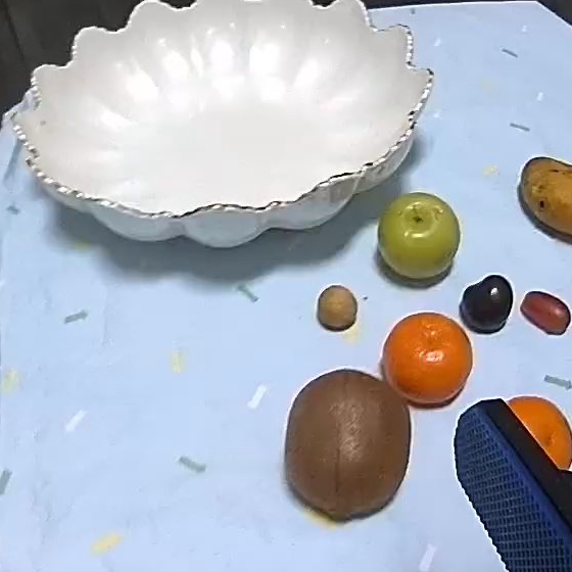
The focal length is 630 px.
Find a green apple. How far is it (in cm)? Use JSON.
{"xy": [418, 235], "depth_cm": 32.6}
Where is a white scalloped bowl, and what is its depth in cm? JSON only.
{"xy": [222, 124], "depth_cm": 48.2}
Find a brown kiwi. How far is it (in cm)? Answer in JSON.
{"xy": [346, 459], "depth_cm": 23.6}
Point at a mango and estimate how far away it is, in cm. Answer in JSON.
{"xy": [570, 199], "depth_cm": 33.0}
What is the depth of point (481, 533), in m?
0.233
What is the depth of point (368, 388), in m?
0.254
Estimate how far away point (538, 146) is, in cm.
41.0
